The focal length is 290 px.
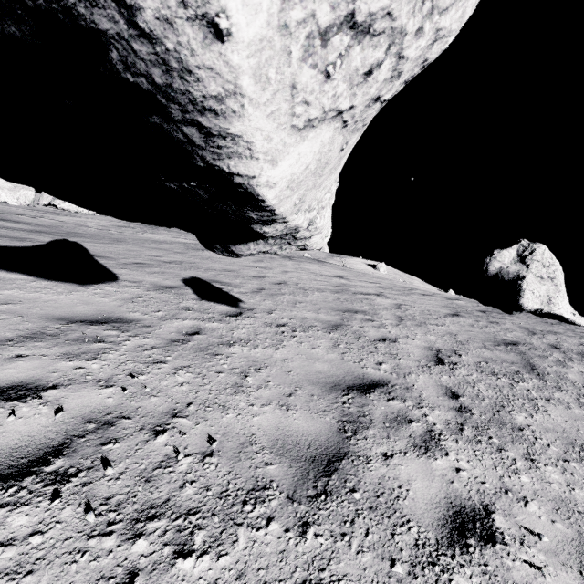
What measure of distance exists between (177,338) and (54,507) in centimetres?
275

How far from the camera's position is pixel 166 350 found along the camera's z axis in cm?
407

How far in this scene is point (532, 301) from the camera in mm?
2379

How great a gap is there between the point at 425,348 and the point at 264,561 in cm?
539

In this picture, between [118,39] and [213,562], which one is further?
[213,562]

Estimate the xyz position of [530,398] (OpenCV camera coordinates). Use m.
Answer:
(3.84, 1.71, 4.70)

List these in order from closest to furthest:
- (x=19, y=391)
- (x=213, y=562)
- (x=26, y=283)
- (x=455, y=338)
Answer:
(x=213, y=562), (x=19, y=391), (x=26, y=283), (x=455, y=338)

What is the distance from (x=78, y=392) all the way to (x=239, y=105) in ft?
11.1

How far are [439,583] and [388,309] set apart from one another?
7.71 m

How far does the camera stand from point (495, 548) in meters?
2.11

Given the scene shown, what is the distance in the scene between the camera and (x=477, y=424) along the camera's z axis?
3.66 m

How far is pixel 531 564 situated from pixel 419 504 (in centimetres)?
75

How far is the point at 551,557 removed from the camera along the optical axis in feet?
6.94

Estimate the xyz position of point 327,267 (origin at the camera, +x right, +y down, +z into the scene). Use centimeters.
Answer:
(216, -148, 1792)

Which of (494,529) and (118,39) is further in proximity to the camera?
(494,529)

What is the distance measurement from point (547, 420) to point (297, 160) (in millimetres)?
5324

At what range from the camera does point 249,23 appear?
445mm

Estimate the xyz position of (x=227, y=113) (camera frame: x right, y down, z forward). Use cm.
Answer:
(-13, -35, 57)

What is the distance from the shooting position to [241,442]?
2.66m

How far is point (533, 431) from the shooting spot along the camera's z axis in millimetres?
3752

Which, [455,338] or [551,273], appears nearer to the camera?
[551,273]

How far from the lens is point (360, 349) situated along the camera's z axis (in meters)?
5.48

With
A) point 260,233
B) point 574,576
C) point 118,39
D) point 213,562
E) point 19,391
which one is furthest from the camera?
point 19,391
